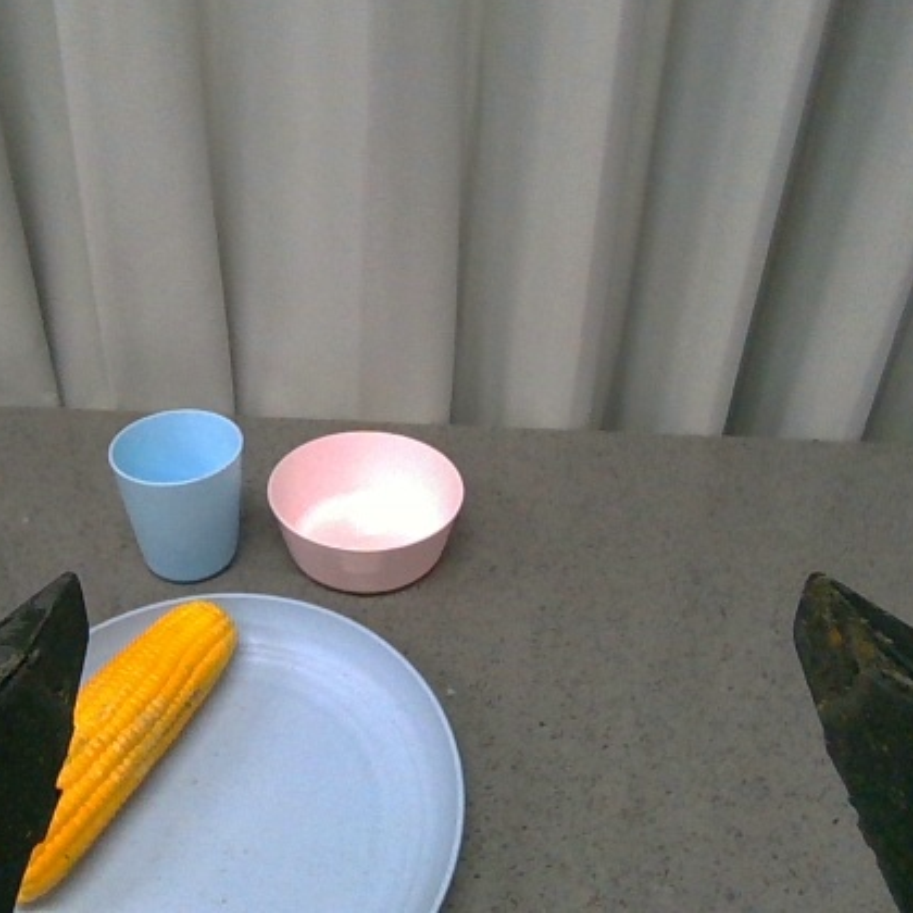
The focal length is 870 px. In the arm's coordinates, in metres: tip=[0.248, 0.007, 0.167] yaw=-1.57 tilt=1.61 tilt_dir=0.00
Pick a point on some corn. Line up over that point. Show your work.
Corn: pixel (124, 738)
Spot straight below the gripper: below the picture
Gap right in the picture ≈ -0.114 m
Gap up in the picture ≈ 0.187 m
Picture right, in the arm's axes = (cos(yaw), sin(yaw)) = (cos(-1.57), sin(-1.57)) = (0.001, -1.000)
Picture up, in the arm's axes = (-sin(yaw), cos(yaw)) = (1.000, 0.001)
Move = gap right · picture right + gap up · picture up = -0.114 · (0.001, -1.000) + 0.187 · (1.000, 0.001) = (0.187, 0.114) m
Target = tip + move = (0.248, 0.007) + (0.187, 0.114) = (0.435, 0.121) m
Length of the move = √(0.187² + 0.114²) = 0.219 m
Lined up to begin with (within 0.02 m)? 0.219 ≥ 0.02, so no
